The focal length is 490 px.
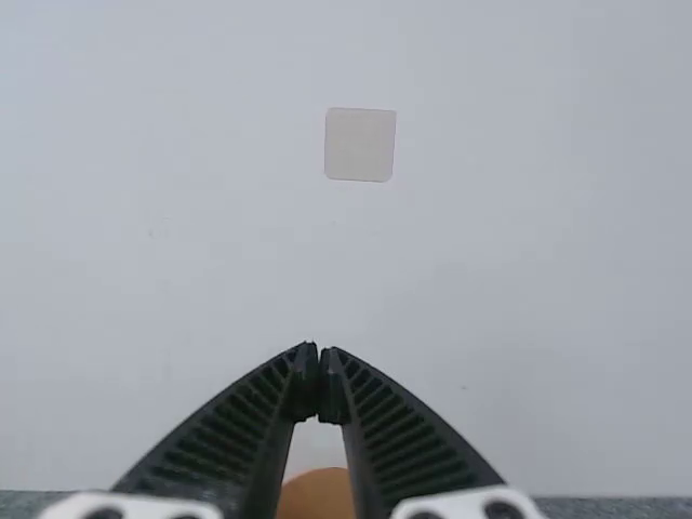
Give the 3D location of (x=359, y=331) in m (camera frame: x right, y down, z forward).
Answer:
(0.002, 0.066, 0.448)

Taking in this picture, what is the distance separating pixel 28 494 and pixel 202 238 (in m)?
0.36

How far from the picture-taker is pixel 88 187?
0.41 metres

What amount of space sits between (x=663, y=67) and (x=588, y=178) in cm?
9.6

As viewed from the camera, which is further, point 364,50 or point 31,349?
point 31,349

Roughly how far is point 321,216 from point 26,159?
0.25 meters

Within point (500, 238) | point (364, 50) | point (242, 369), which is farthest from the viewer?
point (242, 369)

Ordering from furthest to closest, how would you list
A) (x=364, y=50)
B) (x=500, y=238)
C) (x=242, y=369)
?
(x=242, y=369) → (x=500, y=238) → (x=364, y=50)

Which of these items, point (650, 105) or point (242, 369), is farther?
point (242, 369)

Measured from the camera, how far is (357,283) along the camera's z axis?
1.417ft

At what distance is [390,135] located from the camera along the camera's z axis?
39.0 centimetres

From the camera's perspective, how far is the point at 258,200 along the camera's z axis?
1.346 ft

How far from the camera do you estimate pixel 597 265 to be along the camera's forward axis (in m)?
0.42

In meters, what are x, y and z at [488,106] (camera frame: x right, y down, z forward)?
(0.102, -0.119, 0.380)

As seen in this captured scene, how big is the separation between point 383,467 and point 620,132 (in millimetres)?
386

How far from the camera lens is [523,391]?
0.46 meters

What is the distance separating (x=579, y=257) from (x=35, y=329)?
1.638ft

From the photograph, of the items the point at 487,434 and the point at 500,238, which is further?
the point at 487,434

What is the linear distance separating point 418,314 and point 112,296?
0.28 metres

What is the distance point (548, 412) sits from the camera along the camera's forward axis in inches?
18.53

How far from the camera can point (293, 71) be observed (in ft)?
1.23

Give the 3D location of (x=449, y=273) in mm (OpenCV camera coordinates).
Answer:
(81, 11, 426)

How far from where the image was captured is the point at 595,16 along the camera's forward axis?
0.36 m
